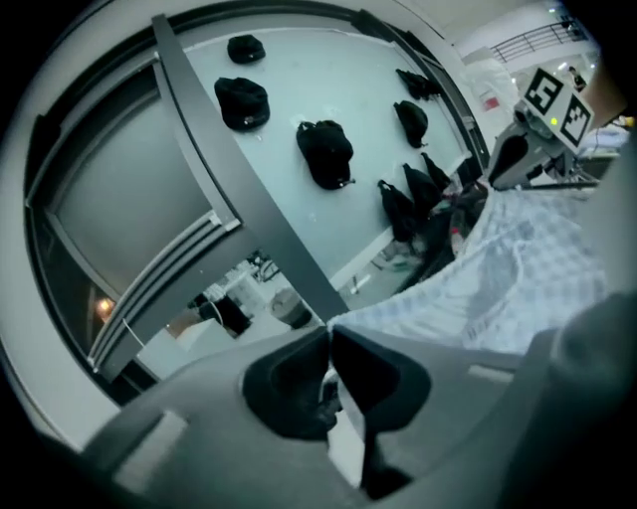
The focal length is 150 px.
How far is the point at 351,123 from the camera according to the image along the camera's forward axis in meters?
0.47

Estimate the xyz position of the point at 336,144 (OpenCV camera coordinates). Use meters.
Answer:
(0.032, -0.286, 0.351)

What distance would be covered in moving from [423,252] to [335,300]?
74.6 cm

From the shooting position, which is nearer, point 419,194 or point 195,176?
point 195,176

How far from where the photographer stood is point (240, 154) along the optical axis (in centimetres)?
26.2

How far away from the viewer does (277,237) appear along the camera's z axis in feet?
1.01

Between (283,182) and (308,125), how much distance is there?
21.7 cm

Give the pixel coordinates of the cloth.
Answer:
(478, 297)

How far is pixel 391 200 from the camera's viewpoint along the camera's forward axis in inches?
19.72

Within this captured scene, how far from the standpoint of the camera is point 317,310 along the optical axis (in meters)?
0.35

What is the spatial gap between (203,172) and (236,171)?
0.261ft

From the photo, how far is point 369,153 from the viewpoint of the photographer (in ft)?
1.67

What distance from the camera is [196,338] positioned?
1.460 feet

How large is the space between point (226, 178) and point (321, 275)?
0.978 ft

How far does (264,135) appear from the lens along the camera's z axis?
1.219 ft

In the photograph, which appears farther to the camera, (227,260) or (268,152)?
(268,152)

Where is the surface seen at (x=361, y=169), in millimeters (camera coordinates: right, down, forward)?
(135, -302, 502)

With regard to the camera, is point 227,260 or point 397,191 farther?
point 397,191
